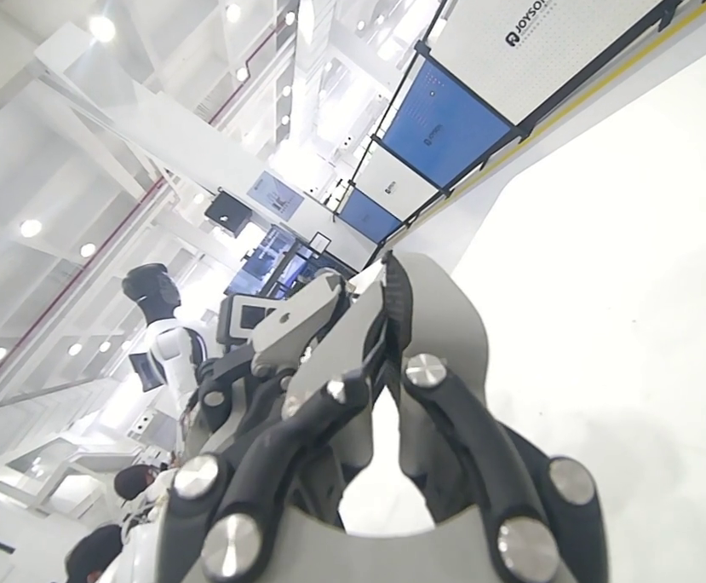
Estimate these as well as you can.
**Question:** Which one's nearer, the surface at (307, 23) or the surface at (657, 198)?
**Answer:** the surface at (657, 198)

**Question:** Camera-to-surface at (77, 437) range?
**Answer:** ~7.37 metres

**Question:** How far is the surface at (47, 19) from me, looking through this camera?
**Answer:** ~4.85 metres

**Question:** What's the depth of the surface at (58, 509) in this frame?
**Answer:** ~6.99 metres

